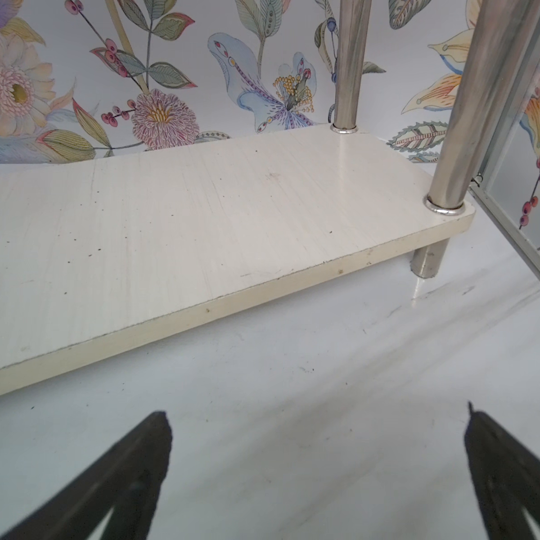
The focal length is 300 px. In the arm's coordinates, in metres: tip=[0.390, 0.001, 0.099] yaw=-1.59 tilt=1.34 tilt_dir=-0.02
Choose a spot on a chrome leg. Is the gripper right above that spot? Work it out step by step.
Chrome leg: at (351, 66)
Going straight down, the gripper lands at: (306, 506)
Error right in the image ≈ 0.038 m
Error up in the image ≈ 0.301 m
Image right, in the arm's axes = (cos(yaw), sin(yaw)) = (cos(-1.59), sin(-1.59)) = (-0.019, -1.000)
Image up, in the arm's axes = (-sin(yaw), cos(yaw)) = (1.000, -0.019)
Move = error right × image right + error up × image up = 0.038 × (-0.019, -1.000) + 0.301 × (1.000, -0.019) = (0.300, -0.044) m
Goal = tip + move = (0.390, 0.001) + (0.300, -0.044) = (0.690, -0.043) m
Distance to move = √(0.300² + (-0.044)²) = 0.303 m
Lined up (within 0.02 m)? 0.303 ≥ 0.02, so no
